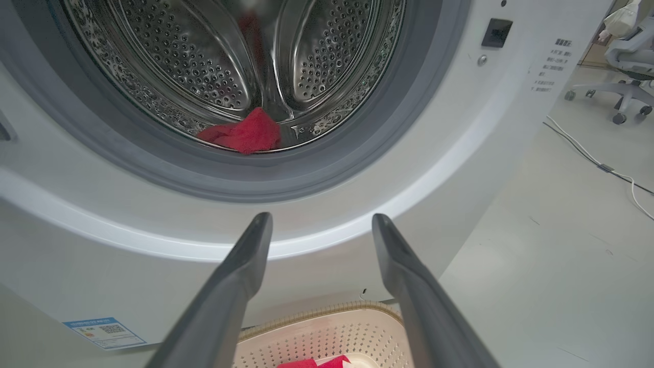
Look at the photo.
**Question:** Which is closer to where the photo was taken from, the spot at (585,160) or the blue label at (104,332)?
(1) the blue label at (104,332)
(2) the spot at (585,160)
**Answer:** (1) the blue label at (104,332)

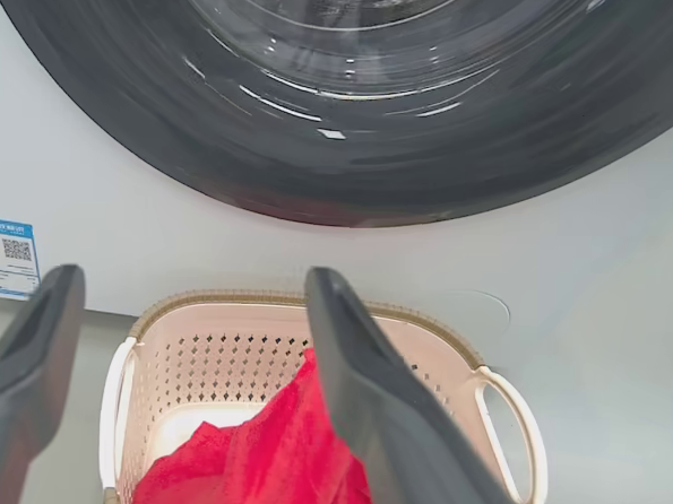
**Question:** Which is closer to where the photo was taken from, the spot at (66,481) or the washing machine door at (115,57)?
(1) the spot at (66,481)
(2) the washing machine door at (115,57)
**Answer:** (2) the washing machine door at (115,57)

